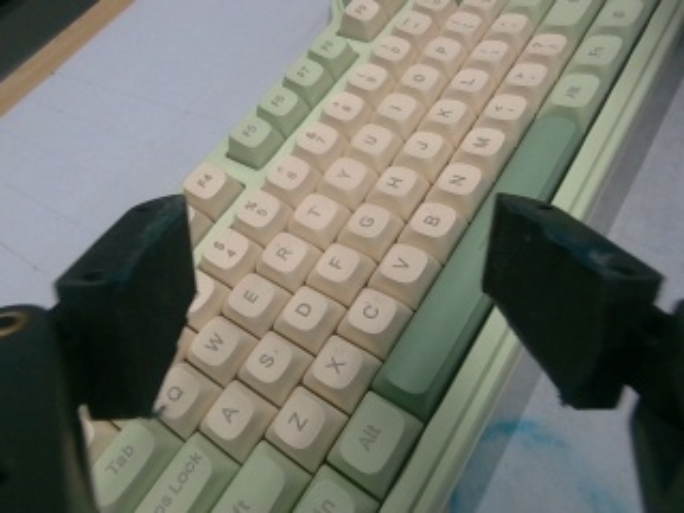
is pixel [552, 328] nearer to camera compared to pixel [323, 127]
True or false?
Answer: True.
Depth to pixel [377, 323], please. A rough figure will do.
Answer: Looks like 14 cm.
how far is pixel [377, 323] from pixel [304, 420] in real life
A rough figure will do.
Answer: Around 3 cm, point to point.
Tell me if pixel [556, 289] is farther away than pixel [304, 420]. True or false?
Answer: False.
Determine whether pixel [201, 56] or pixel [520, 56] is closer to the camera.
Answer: Pixel [520, 56], it seems.
